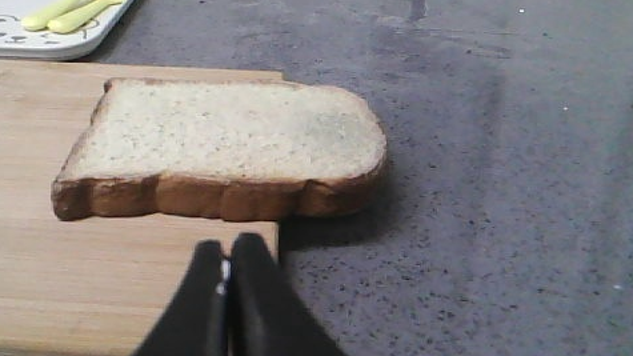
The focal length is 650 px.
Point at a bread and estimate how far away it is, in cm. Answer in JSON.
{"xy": [232, 150], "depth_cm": 28.5}
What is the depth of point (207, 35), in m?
0.54
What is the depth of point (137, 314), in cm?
21.7
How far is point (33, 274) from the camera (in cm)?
23.6
